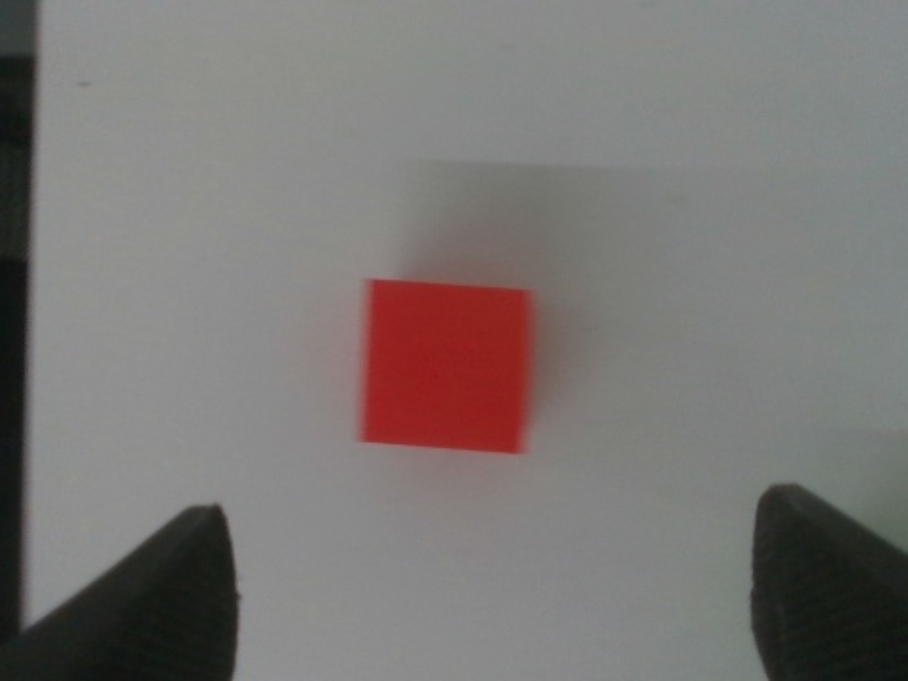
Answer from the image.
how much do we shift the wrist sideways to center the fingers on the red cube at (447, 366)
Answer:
That's 1.1 centimetres to the left.
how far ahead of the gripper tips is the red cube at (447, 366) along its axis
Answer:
13.5 centimetres in the pointing direction.
